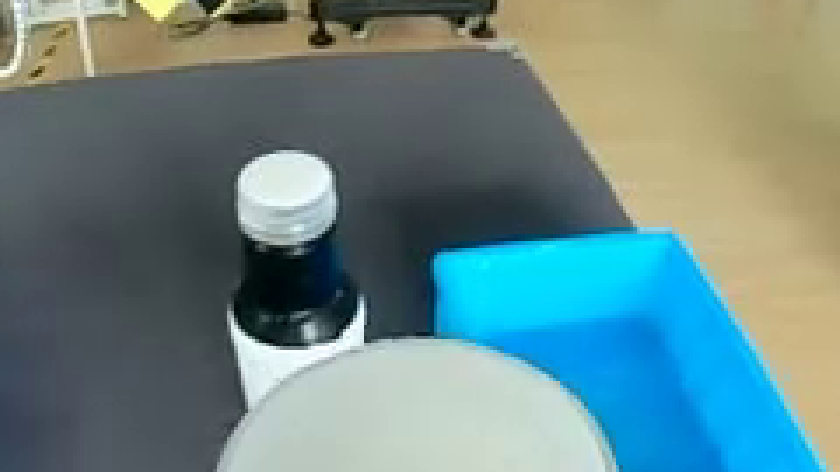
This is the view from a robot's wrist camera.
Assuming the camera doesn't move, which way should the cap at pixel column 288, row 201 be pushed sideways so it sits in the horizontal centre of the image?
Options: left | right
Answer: right
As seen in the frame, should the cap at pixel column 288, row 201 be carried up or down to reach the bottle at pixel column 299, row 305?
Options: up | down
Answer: down
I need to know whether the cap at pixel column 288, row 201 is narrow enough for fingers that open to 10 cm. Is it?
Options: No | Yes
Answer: Yes
